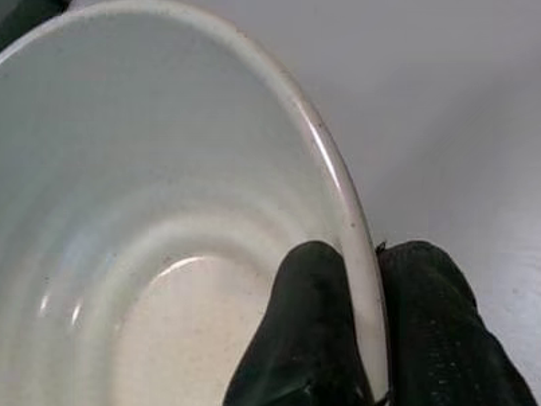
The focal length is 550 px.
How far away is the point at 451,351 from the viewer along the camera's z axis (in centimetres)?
6.0

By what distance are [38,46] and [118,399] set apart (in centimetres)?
9.6

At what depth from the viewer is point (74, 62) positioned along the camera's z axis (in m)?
0.137

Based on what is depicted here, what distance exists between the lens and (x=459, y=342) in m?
0.061

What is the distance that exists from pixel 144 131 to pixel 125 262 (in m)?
0.043

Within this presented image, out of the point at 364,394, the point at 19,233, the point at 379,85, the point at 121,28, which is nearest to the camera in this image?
the point at 364,394

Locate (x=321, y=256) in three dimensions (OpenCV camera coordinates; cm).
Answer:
(0.7, 0.8, 7.8)

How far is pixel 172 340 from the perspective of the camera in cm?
15.1

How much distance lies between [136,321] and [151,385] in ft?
0.062

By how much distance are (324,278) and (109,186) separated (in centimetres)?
10.2

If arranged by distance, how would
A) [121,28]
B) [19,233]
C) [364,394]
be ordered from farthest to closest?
1. [19,233]
2. [121,28]
3. [364,394]

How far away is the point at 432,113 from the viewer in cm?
24.2

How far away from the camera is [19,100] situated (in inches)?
5.89

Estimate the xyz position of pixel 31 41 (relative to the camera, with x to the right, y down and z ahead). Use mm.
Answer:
(-57, -38, 137)

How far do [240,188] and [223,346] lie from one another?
0.040m

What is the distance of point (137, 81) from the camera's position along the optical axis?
0.438 ft

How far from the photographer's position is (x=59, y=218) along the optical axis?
6.54 inches

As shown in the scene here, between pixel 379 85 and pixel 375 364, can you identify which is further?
pixel 379 85

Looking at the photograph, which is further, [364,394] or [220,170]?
[220,170]

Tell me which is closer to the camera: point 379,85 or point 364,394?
point 364,394

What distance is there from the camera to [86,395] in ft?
0.529

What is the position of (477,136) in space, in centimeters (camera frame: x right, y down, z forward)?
(8.7, -2.8, 22.3)

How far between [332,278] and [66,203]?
113 mm
